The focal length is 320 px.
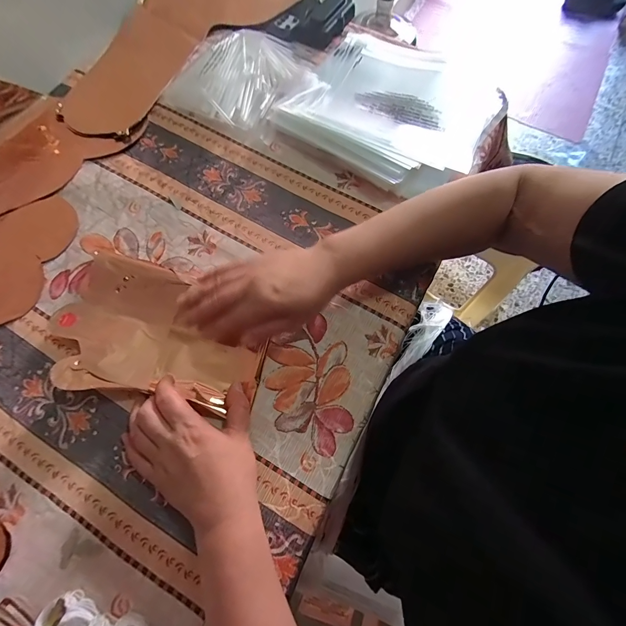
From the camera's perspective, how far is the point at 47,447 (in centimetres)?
31.1

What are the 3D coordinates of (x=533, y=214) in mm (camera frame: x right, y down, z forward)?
(204, -91, 298)

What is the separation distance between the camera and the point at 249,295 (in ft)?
0.954

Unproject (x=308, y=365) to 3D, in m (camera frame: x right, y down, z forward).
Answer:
(-0.005, 0.056, 0.342)

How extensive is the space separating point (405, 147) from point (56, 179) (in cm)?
44.1

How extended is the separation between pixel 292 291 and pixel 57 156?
38.6 cm

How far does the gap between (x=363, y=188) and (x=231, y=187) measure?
0.554ft

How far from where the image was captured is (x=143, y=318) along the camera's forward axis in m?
0.350

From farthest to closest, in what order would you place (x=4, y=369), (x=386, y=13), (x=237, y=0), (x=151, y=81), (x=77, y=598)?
(x=386, y=13) → (x=237, y=0) → (x=151, y=81) → (x=4, y=369) → (x=77, y=598)

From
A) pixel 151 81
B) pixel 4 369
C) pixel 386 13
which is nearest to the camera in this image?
pixel 4 369

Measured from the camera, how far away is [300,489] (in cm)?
30.3

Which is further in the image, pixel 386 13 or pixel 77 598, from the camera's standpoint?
pixel 386 13

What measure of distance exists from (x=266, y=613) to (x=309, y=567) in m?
0.492

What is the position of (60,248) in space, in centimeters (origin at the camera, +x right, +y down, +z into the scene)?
(-29.7, -7.6, 37.9)

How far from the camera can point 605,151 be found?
1330mm

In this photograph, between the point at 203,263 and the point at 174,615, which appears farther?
the point at 203,263

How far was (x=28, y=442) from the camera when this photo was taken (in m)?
0.311

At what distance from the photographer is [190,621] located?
0.269 meters

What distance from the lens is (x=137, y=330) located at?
13.54 inches

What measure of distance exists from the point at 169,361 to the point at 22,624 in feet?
0.763

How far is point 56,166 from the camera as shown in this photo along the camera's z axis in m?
0.415

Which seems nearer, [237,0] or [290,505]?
[290,505]

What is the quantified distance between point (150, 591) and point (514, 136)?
176.6 cm
